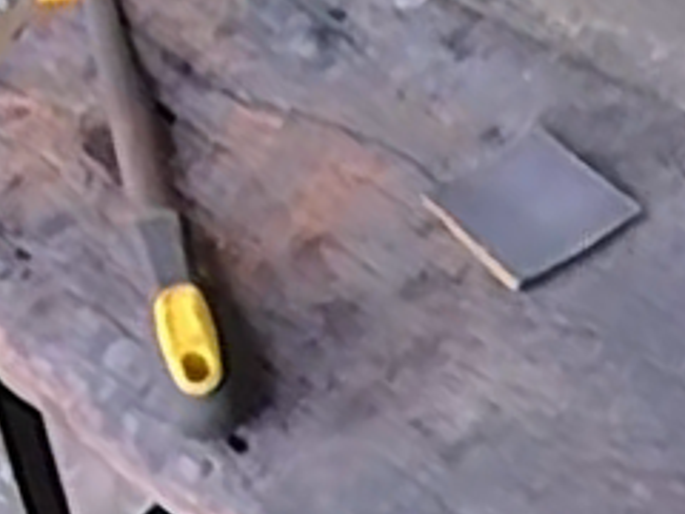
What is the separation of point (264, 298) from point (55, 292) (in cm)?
8.8

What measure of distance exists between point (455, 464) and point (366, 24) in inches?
9.50

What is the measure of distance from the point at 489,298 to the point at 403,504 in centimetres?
9.1

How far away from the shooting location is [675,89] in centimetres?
114.8

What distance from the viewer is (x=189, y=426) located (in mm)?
630

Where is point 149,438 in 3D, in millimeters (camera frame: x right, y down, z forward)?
(-69, 65, 643)

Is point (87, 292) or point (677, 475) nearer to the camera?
point (677, 475)

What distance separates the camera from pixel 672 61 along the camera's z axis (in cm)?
115.4

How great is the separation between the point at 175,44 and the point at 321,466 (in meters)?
0.246

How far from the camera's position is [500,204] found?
2.208 ft

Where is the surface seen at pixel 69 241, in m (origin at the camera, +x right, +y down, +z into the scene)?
(-0.109, -0.006, 0.718)

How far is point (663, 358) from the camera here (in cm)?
61.4

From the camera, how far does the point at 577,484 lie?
588 millimetres

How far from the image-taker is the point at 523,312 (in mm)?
638

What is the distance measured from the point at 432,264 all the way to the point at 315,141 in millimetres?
93

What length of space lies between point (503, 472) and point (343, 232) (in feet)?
0.442

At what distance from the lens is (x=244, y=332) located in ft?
2.156

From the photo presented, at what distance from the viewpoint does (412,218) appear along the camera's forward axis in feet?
2.233

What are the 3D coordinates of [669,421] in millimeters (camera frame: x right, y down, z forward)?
(113, 57, 598)
